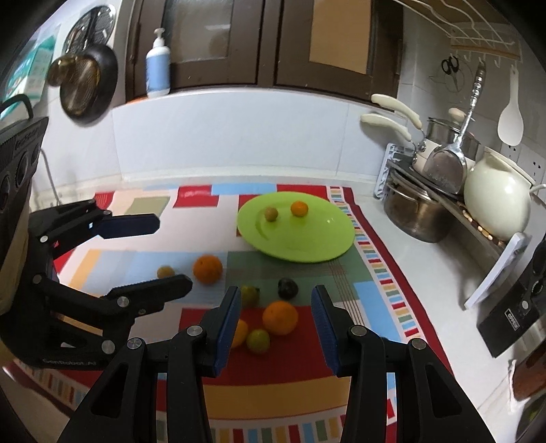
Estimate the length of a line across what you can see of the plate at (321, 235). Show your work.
True size: about 21.3 cm
Opposite edges: (237, 218), (354, 235)
Size in pixels = sqrt((354 - 237)^2 + (235 - 218)^2) = 118 px
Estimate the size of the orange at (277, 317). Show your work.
True size: about 3.9 cm
Opposite edges: (262, 316), (298, 319)
Size in pixels = sqrt((298 - 262)^2 + (319 - 316)^2) = 36 px
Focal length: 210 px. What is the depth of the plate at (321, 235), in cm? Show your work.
Depth = focal length * true size / size in pixels = 210 * 21.3 / 118 = 37.9 cm
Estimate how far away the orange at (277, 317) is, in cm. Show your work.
Depth = focal length * true size / size in pixels = 210 * 3.9 / 36 = 22.8 cm
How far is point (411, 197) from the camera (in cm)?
37.3
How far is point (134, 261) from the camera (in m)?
0.288
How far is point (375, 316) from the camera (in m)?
0.248
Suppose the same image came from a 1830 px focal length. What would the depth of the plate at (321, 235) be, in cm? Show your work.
Depth = focal length * true size / size in pixels = 1830 * 21.3 / 118 = 330.3 cm
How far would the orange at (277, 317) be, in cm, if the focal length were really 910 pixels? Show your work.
Depth = focal length * true size / size in pixels = 910 * 3.9 / 36 = 98.6 cm
